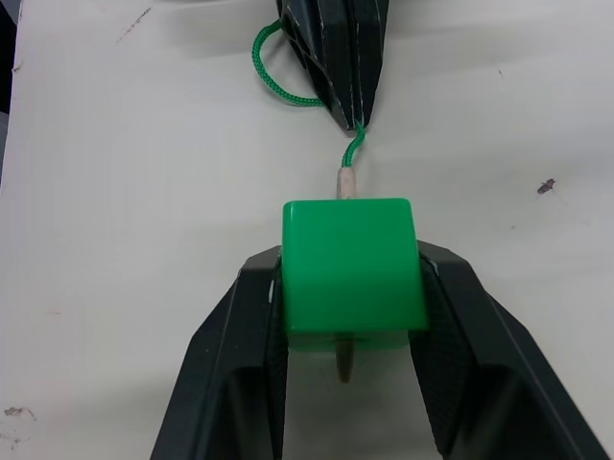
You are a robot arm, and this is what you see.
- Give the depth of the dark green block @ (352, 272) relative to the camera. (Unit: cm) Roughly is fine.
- Looks like 7 centimeters.
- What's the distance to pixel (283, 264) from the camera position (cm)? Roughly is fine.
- The camera is 8 centimeters from pixel (283, 264).
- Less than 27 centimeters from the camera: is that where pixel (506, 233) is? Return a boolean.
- true
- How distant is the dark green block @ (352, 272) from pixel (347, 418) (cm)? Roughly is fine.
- They're about 3 centimeters apart.
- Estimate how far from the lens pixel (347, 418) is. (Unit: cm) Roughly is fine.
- It's roughly 8 centimeters from the lens.
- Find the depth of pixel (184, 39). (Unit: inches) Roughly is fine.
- Somewhere near 6 inches.
